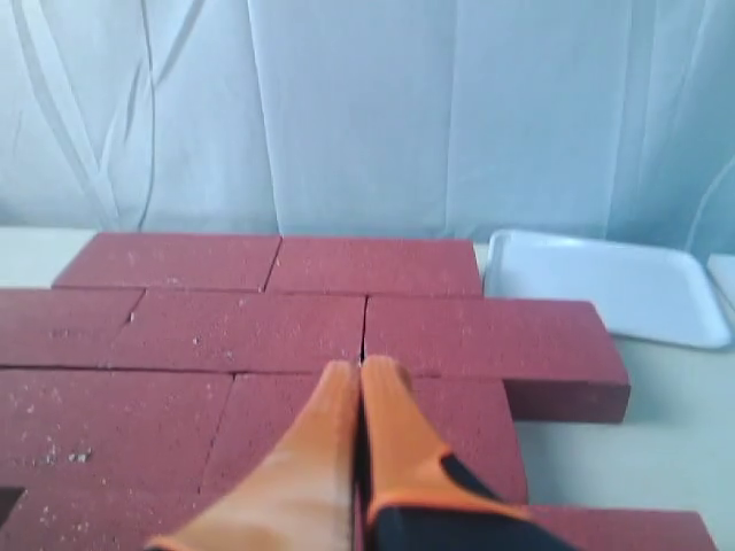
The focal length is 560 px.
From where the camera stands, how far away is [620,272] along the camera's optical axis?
73.3 centimetres

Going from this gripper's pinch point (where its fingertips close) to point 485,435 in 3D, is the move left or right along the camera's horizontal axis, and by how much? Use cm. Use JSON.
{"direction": "right", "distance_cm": 9.5}

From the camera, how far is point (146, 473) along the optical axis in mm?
421

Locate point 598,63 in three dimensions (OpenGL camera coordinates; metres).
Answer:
(0.283, 0.228, -0.693)

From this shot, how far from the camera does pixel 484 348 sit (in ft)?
1.751

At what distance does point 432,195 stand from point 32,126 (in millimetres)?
584

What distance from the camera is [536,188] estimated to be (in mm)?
785

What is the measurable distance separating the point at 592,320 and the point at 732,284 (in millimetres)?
261

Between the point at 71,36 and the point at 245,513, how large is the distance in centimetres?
83.7

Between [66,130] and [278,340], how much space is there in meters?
0.511

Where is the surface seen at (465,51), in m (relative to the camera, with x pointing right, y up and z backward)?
(0.124, 0.247, -0.702)

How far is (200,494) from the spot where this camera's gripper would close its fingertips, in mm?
340

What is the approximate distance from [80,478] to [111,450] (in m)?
0.028

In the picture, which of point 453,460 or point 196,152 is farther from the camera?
point 196,152

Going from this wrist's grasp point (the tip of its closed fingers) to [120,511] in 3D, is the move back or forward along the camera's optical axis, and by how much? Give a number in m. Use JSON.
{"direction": "forward", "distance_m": 0.274}

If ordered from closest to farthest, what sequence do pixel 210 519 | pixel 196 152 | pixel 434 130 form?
pixel 210 519
pixel 434 130
pixel 196 152

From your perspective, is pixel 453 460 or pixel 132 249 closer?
pixel 453 460

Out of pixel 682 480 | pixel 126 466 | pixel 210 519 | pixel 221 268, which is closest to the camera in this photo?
pixel 210 519

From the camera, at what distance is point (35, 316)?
0.582m

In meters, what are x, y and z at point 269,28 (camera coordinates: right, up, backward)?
(-0.120, 0.280, -0.714)

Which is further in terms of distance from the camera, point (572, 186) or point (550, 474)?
point (572, 186)

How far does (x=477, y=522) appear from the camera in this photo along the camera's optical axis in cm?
6.4

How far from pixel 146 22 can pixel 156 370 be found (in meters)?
0.461

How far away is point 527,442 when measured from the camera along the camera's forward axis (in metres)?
0.505

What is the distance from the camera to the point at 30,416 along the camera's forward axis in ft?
1.546

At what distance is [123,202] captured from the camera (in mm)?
871

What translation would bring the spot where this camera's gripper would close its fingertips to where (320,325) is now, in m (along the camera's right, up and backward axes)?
(-0.044, -0.042, -0.447)
